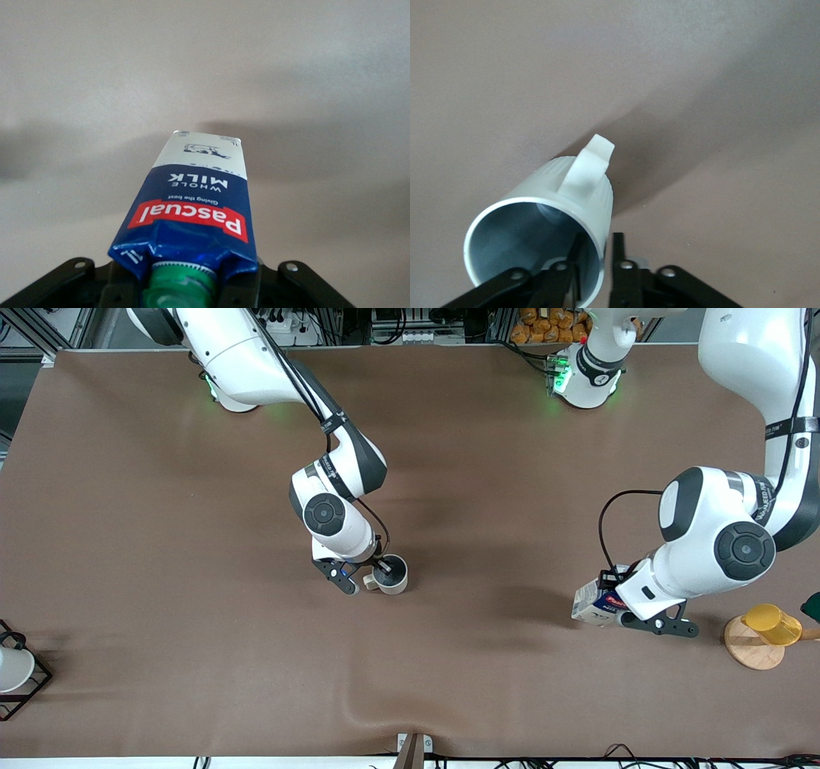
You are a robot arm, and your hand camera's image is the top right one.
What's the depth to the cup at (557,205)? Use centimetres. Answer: 13.0 cm
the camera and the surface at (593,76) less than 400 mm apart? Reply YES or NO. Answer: YES
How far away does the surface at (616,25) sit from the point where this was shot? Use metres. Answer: 0.199 m
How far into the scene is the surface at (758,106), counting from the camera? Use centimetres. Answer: 20.7 cm
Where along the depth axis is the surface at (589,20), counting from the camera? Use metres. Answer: 0.200 m
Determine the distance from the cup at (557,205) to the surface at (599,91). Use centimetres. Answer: 11.8 cm
